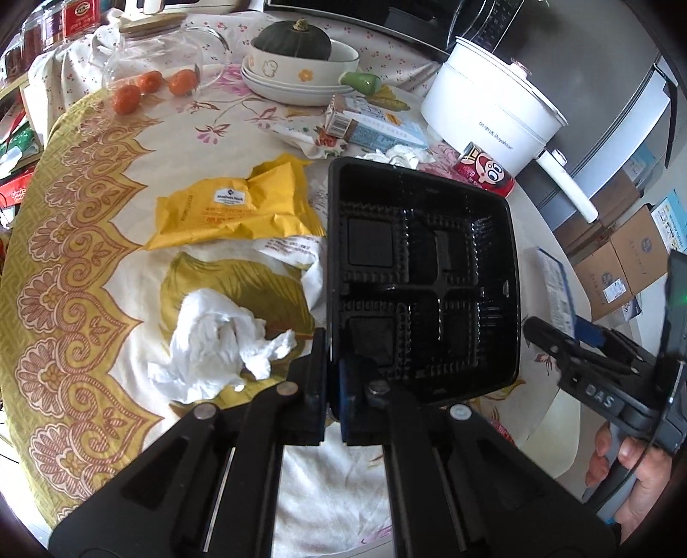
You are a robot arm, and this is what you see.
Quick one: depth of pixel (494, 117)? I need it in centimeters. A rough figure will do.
27 cm
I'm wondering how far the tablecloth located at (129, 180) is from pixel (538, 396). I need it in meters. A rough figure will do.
0.44 m
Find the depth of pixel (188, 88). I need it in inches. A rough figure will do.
10 in
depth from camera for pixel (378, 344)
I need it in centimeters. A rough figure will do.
13 cm
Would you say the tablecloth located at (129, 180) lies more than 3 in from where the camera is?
yes
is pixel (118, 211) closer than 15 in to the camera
yes
